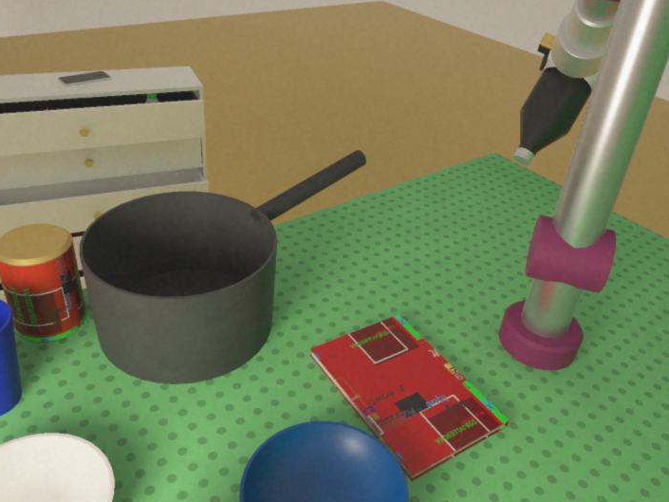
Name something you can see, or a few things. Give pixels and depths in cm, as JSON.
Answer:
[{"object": "book", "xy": [408, 394], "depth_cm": 62.3}, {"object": "pot", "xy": [188, 263], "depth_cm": 77.0}, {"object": "can", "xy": [41, 281], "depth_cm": 61.0}]

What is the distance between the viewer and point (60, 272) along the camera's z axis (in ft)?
2.034

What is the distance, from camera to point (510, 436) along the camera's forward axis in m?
0.600

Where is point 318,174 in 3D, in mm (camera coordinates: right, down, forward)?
(-20, -95, 742)

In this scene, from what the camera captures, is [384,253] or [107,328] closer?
[107,328]

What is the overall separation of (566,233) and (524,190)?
1.476ft

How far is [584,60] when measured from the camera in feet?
2.796

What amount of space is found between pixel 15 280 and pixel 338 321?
13.61 inches

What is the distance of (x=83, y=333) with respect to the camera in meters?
0.673

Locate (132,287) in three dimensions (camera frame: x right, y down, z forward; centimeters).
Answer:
(-24.5, 4.4, 73.9)

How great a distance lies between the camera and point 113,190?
2124 mm

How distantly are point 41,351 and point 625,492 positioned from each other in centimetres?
59.7

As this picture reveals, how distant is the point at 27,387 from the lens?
606 mm

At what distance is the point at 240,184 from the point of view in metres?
2.869

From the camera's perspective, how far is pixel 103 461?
511 mm

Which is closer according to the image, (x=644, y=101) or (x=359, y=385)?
(x=644, y=101)

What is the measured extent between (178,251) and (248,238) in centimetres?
9.7

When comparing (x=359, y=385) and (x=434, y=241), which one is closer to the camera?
(x=359, y=385)
